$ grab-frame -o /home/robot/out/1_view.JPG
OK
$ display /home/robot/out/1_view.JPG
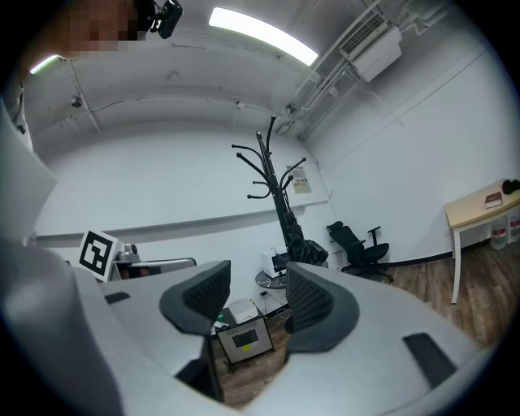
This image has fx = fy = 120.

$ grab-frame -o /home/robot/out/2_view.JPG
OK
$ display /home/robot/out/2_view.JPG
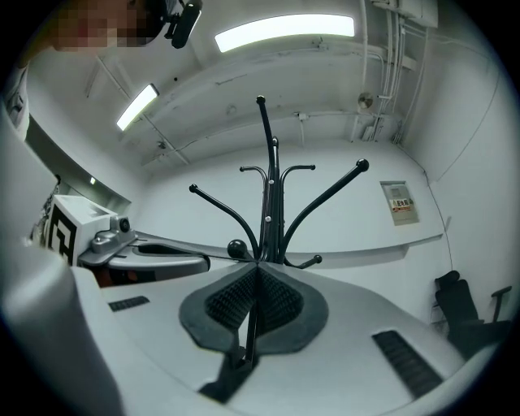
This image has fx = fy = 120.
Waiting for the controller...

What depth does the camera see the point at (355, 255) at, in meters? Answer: Approximately 1.00 meters.
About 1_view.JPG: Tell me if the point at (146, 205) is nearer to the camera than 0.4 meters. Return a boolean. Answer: false
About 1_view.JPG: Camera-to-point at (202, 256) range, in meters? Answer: Looks like 1.27 meters.
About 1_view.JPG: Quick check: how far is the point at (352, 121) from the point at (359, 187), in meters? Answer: Around 1.19 meters, point to point.
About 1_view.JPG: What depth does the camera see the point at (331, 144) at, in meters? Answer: That's 2.14 meters.
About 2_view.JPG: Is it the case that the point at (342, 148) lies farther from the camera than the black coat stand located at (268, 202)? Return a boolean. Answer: true
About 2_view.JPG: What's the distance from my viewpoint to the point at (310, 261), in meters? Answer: 0.26 meters, roughly.
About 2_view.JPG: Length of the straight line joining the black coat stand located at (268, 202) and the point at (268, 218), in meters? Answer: It's about 0.04 meters.
